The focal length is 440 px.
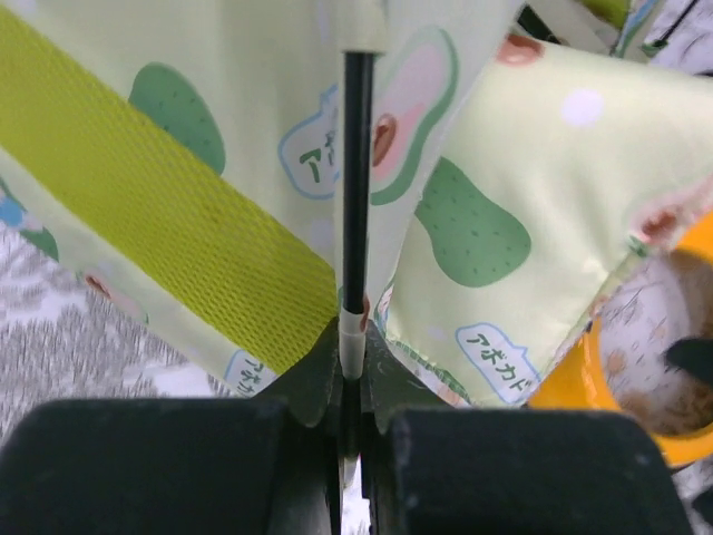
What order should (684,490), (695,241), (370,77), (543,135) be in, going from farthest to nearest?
(684,490) → (695,241) → (543,135) → (370,77)

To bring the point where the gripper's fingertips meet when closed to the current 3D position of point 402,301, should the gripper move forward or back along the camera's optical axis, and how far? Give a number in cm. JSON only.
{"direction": "forward", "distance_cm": 3.6}

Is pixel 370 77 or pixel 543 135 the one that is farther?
pixel 543 135

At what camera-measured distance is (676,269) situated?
1.137 ft

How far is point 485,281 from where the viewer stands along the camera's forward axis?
0.16 m

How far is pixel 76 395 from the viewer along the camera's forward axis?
245 mm

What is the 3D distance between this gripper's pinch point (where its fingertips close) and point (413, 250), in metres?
0.04

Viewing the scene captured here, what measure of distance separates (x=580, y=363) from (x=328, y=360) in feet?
0.76

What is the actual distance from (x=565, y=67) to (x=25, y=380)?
11.71 inches

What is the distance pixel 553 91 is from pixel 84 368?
269mm

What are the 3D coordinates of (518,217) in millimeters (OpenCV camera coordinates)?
(55, -18, 147)

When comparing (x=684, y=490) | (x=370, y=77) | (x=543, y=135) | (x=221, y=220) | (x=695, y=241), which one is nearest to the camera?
(x=370, y=77)

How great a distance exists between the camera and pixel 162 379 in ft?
0.84

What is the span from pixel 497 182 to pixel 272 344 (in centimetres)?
10.2

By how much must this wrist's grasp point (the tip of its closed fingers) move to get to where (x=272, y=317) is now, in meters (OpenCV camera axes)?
(-0.030, -0.002, 0.015)

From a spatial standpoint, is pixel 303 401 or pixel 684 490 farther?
pixel 684 490

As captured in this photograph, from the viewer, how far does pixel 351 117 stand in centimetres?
7.5

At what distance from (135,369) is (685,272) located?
0.41 metres

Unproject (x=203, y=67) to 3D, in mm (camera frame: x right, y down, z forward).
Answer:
(-50, -66, 139)

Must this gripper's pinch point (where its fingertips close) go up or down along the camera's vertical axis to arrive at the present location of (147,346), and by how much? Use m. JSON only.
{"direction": "down", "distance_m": 0.025}

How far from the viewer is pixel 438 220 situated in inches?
6.22

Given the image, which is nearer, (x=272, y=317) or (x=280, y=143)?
(x=280, y=143)

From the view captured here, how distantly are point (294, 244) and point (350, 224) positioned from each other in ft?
0.22

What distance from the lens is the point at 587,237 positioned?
0.471 feet

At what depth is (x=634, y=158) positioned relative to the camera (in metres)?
0.13

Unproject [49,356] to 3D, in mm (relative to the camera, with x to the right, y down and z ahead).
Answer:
(-175, 48, 243)

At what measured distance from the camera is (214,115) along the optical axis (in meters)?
0.14
